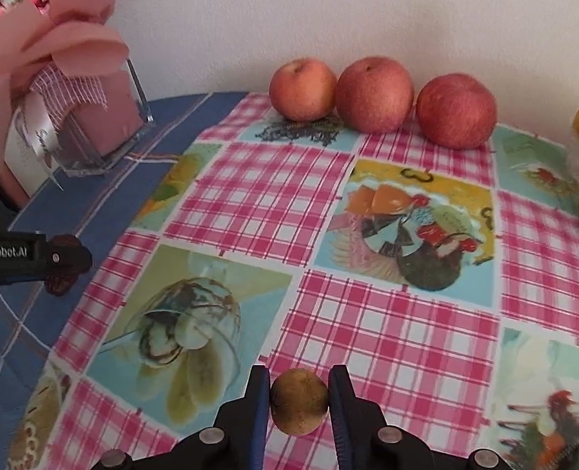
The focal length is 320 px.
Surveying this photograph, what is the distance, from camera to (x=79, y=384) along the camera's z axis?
0.173 meters

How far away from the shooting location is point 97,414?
15.7 cm

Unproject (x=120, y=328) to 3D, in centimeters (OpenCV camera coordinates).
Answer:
(-12.0, 6.1, 19.8)

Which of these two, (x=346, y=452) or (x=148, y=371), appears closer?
(x=346, y=452)

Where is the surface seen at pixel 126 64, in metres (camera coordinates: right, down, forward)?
(-0.200, -0.223, 0.326)

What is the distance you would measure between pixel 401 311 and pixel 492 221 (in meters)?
0.105

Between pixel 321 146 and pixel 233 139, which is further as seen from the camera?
pixel 233 139

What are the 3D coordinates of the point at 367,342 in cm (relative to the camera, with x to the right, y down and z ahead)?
(4.3, 5.8, 16.4)

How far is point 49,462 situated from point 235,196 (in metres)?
0.252

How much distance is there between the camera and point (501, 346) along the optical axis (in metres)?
0.145

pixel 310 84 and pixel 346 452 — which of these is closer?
pixel 346 452

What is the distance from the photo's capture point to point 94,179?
1.135 feet

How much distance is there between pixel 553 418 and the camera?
111 millimetres

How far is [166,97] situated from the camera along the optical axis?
47.1cm

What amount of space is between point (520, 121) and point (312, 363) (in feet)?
1.132

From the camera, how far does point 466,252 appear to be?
0.188 meters

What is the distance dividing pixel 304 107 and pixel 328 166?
0.085 metres

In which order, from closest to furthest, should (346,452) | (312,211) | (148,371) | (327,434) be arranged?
(346,452), (327,434), (148,371), (312,211)

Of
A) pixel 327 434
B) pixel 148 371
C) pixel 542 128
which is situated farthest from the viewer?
pixel 542 128

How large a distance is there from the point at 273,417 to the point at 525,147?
34.1cm

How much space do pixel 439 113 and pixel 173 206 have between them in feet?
0.795

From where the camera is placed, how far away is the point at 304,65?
0.298m

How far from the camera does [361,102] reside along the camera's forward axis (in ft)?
0.882
